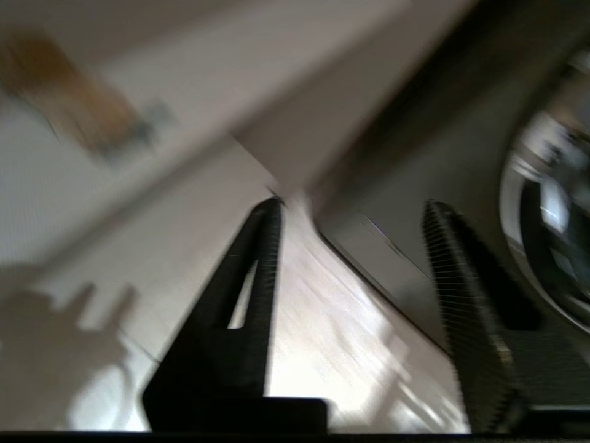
Input: Based on this photo, what's the distance between pixel (413, 117) and pixel (470, 62), in millimeters? Digits only.
Output: 99
Input: For my depth test, please say which of pixel (446, 106) and pixel (359, 176) is the farther object.
Output: pixel (359, 176)
Input: need distance pixel (547, 44) to pixel (446, 106)
Give it in millimeters. Digits only.
Output: 124
